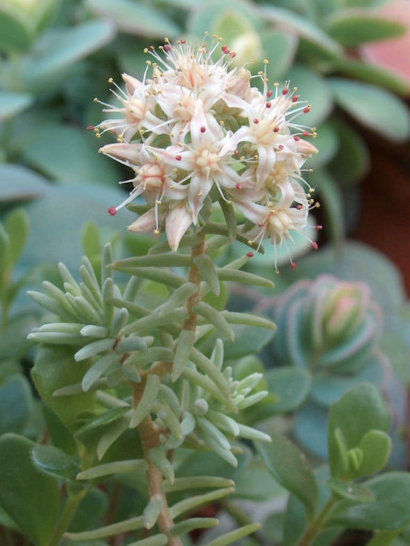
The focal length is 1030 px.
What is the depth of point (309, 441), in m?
0.208
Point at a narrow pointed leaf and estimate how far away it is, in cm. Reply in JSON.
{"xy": [113, 469], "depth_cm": 12.7}
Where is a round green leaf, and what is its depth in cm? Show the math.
Pixel: (70, 223)
Edge pixels: (19, 262), (120, 191)
Apparent span = sqrt((120 - 19)^2 + (262 - 191)^2) = 123 px
Physical span ≈ 2.6 cm
Distance from the camera = focal length * physical span / apparent span = 1030 * 2.6 / 123 = 21.8 cm
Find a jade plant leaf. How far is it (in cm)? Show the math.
Pixel: (291, 470)
Edge pixels: (271, 434), (315, 509)
Apparent span = sqrt((315 - 271)^2 + (509 - 434)^2) = 87 px
Physical span ≈ 1.2 cm
Distance from the camera = focal length * physical span / apparent span = 1030 * 1.2 / 87 = 14.2 cm
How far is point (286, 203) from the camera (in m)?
0.120
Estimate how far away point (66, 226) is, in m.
0.217
